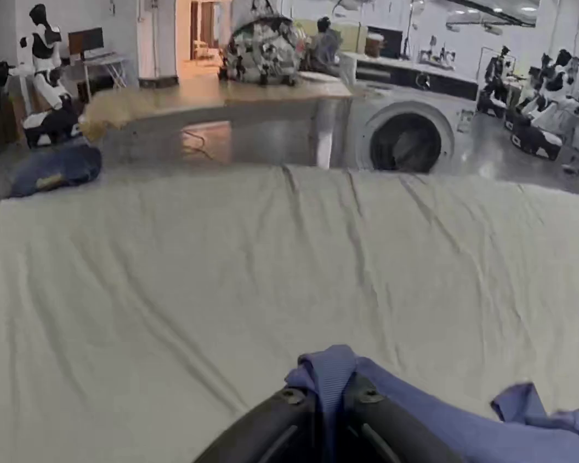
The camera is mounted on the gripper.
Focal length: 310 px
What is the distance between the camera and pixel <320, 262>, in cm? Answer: Close to 52.2 centimetres.
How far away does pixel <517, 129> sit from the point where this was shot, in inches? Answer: I'd estimate 132.3 inches.
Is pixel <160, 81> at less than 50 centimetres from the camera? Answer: Nope
